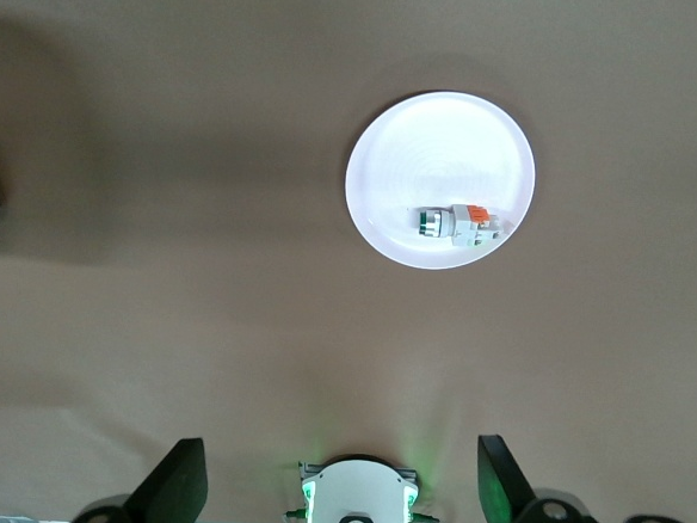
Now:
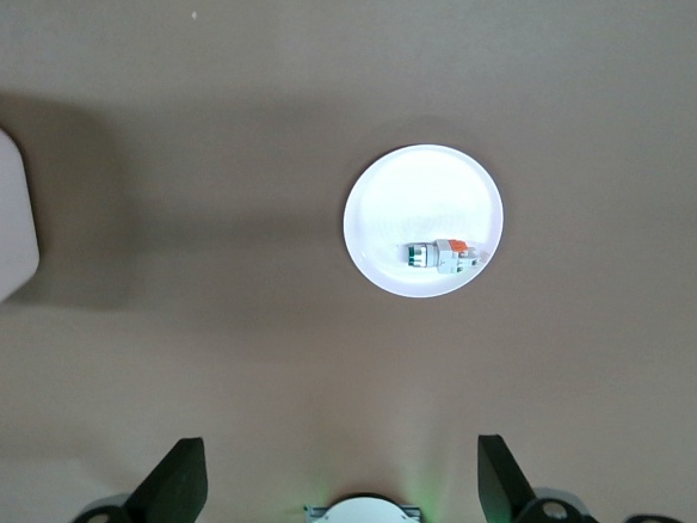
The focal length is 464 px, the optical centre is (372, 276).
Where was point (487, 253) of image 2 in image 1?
[511, 224]
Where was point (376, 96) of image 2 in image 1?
[391, 26]
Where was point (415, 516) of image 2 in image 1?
[411, 478]
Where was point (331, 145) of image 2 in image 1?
[333, 86]
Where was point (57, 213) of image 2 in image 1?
[16, 155]
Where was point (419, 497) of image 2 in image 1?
[416, 461]
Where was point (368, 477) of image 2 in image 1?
[364, 440]
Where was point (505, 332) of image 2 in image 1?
[522, 308]
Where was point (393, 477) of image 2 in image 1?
[390, 441]
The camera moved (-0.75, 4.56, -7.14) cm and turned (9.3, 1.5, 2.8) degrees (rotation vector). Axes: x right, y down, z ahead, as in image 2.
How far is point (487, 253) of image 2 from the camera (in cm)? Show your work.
Match in image 1: (511, 224)
Lens distortion: small
Corrected for the turn = (511, 224) rotated by (-9.3, -1.5, -2.8) degrees = (496, 293)
Shift in y = 293 - 253 = 40 px
Pixels from centre = 293 - 276 = 17 px
Depth = (focal length * move down - pixels from centre * move ahead) / shift = (464 * 4.56 - 17 * (-7.14)) / 40 = (2115.84 - (-121.38)) / 40 = 2237.22 / 40 = 55.9 cm
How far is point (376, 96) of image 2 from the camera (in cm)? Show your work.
Match in image 1: (391, 26)
Lens distortion: small
Corrected for the turn = (391, 26) rotated by (-9.3, -1.5, -2.8) degrees = (368, 116)
Shift in y = 116 - 96 = 20 px
Pixels from centre = 116 - 276 = -160 px
Depth = (focal length * move down - pixels from centre * move ahead) / shift = (464 * 4.56 - (-160) * (-7.14)) / 20 = (2115.84 - 1142.4) / 20 = 973.44 / 20 = 48.7 cm
